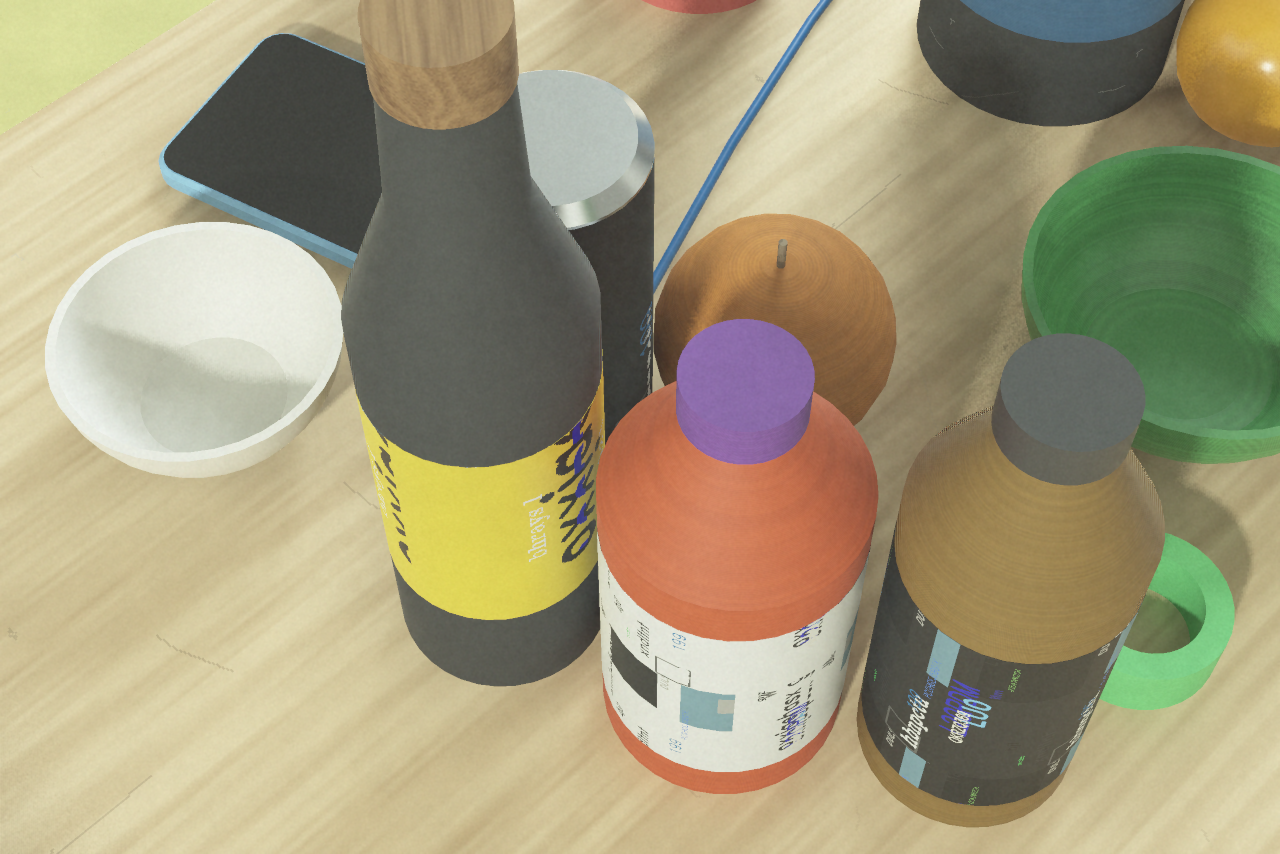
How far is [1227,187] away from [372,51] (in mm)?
333

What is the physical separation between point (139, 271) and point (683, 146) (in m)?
0.185

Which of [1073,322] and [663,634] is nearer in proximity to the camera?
[663,634]

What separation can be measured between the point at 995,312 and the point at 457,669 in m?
0.209

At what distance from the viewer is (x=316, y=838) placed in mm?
526

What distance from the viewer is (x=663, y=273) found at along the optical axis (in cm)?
62.9

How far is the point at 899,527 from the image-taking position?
45.5cm

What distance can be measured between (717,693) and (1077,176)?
0.216 metres

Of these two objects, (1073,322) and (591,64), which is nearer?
(1073,322)

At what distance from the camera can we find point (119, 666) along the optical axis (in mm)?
554

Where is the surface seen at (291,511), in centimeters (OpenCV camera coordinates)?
(-10.4, 2.5, 58.3)

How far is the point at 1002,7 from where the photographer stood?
63.1cm

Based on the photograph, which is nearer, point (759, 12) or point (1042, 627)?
point (1042, 627)

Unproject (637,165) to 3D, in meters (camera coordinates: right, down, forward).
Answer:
(-0.001, -0.064, 0.483)

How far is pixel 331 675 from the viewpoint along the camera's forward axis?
553mm

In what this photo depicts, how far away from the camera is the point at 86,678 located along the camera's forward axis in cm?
55.2

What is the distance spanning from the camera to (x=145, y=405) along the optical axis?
23.57 inches
